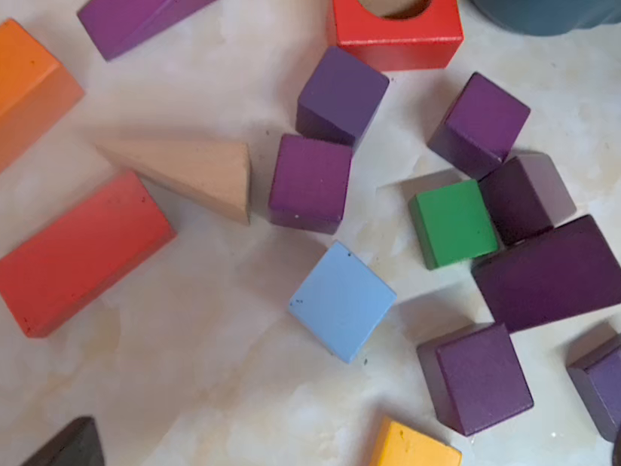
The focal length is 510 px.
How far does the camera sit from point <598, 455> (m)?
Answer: 0.217 meters
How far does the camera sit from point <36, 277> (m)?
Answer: 0.201 meters
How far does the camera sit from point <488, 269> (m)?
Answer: 0.216 meters
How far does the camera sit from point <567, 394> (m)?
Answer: 0.220 meters
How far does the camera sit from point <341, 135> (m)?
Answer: 0.207 meters
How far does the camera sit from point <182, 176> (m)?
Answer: 0.195 meters
